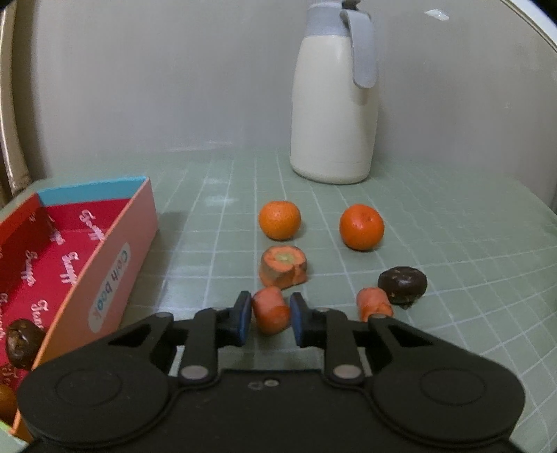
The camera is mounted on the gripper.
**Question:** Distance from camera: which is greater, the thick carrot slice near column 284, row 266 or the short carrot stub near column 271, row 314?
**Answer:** thick carrot slice

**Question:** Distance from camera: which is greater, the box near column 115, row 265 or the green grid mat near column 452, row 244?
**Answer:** green grid mat

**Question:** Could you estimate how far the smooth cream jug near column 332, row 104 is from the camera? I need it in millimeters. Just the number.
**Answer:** 285

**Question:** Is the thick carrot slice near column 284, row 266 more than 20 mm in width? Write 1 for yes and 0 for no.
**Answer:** 1

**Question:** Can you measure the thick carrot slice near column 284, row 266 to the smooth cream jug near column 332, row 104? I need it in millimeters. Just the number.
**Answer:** 224

